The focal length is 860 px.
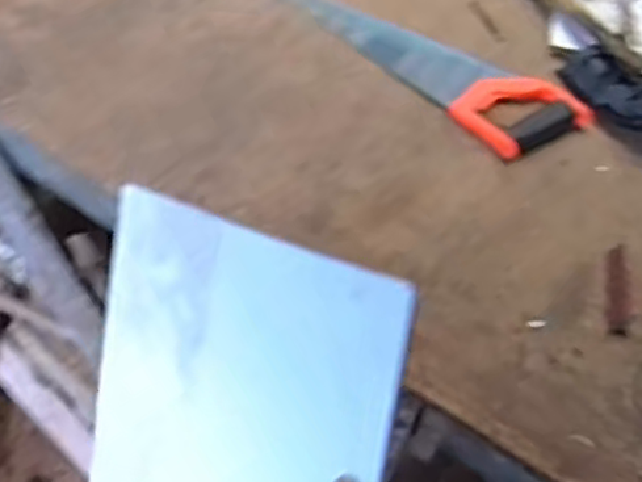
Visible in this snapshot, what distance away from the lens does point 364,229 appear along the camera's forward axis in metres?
0.936

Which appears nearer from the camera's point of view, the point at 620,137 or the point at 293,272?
the point at 293,272

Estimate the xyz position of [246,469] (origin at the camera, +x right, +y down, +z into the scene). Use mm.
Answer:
(-52, 160, 620)

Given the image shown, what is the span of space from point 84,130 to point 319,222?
281 mm

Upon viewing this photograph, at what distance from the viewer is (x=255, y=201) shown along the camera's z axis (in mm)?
955

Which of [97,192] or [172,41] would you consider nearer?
[97,192]

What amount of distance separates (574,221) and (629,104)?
0.610 ft

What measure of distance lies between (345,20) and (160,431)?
1.909 ft

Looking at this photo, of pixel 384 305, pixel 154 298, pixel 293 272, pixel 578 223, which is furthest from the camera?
pixel 578 223

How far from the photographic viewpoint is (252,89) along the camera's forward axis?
1059 mm

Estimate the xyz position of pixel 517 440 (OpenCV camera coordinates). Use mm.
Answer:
(187, 188, 820)

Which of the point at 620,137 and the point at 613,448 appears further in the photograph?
the point at 620,137

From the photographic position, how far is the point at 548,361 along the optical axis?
0.858 meters

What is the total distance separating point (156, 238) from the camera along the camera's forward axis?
751mm

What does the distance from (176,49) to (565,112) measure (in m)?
0.482

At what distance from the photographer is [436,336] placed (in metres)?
0.868

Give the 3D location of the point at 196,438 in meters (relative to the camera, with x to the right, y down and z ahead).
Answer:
(-0.095, 0.150, 0.673)

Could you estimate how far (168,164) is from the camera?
967 mm

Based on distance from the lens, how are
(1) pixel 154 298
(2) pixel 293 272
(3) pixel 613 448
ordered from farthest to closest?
1. (3) pixel 613 448
2. (1) pixel 154 298
3. (2) pixel 293 272

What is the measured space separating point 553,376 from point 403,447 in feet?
0.622

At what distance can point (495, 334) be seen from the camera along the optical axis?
34.67 inches

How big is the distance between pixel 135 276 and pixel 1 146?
0.378 m

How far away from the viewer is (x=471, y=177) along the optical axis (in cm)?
98.1
